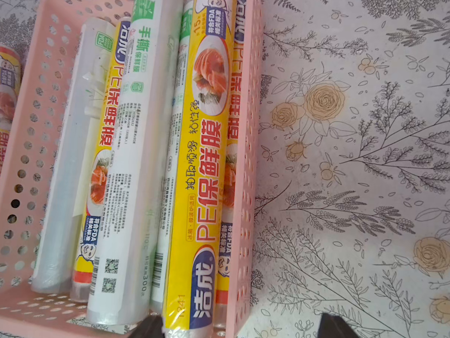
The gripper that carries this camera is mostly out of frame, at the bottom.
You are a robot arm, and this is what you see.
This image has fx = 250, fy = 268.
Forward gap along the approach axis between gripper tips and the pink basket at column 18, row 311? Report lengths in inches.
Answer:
3.9
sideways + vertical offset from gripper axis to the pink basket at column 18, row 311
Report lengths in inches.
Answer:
left by 8.2 and down by 4.4
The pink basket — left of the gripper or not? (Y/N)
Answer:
Y.
